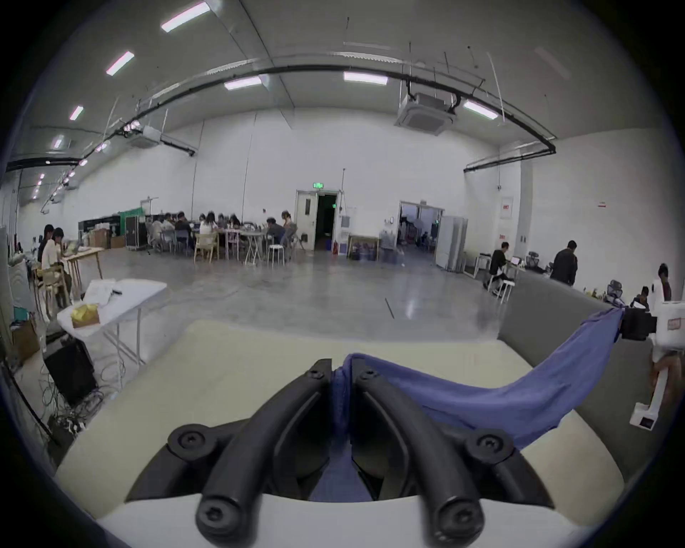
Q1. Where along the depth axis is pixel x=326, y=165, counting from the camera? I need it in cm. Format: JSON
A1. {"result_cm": 627.6}

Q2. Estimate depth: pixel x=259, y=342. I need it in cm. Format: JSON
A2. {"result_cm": 91.6}

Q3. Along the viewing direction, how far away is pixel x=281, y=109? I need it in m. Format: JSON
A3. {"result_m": 4.680}

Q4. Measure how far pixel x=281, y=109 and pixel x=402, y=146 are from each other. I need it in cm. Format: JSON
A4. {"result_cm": 426.3}

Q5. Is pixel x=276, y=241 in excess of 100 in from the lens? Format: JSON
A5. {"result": true}

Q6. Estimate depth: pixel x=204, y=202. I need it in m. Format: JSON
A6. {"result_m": 6.394}

